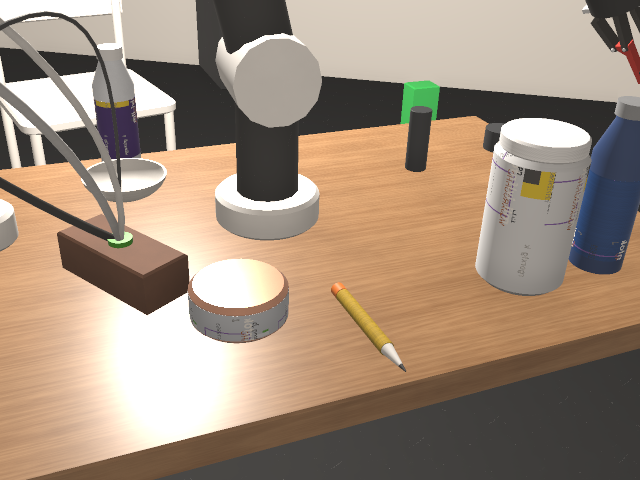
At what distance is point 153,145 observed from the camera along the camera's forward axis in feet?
9.772

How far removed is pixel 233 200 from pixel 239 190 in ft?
0.057

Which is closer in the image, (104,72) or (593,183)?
(104,72)

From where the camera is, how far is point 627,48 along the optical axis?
82.8 centimetres

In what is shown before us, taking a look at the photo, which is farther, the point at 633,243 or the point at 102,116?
the point at 102,116

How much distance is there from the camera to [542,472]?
147.6cm

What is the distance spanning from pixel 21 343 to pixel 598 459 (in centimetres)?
131.7

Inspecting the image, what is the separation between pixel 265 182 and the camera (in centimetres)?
72.1

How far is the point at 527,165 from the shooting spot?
594 mm

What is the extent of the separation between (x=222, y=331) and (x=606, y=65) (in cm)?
355.3

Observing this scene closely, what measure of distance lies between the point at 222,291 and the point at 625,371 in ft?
4.881

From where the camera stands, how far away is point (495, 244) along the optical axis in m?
0.642

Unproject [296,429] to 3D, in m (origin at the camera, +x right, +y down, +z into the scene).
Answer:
(-0.017, 0.139, 0.520)

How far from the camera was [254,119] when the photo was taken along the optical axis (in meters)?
0.669

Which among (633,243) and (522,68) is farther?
(522,68)

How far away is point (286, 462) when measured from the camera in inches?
58.17

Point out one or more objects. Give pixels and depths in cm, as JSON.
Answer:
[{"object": "jar", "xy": [532, 205], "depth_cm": 60.5}, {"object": "bottle", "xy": [610, 194], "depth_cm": 65.4}]

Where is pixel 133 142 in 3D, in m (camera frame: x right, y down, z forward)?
(-0.228, -0.119, 0.866)
